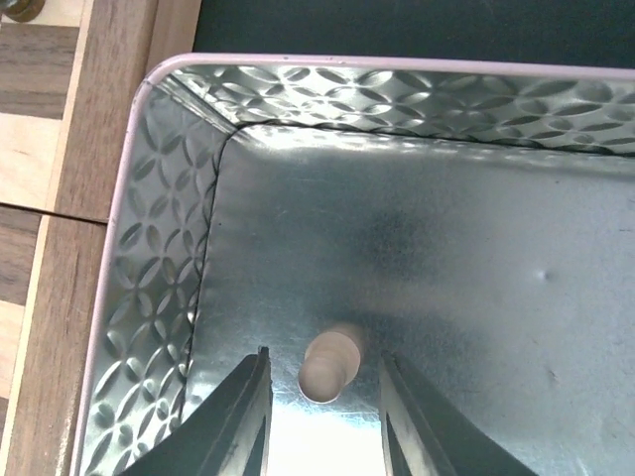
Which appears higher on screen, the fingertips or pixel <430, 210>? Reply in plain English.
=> In the 2D image, pixel <430, 210> appears higher than the fingertips.
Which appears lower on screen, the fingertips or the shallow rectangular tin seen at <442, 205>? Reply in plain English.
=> In the camera image, the fingertips appear lower than the shallow rectangular tin seen at <442, 205>.
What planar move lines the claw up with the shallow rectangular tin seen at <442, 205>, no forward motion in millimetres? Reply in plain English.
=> 35 mm to the right and 30 mm up in the gripper's frame.
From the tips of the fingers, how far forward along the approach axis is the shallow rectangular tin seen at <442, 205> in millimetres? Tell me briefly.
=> About 37 mm.
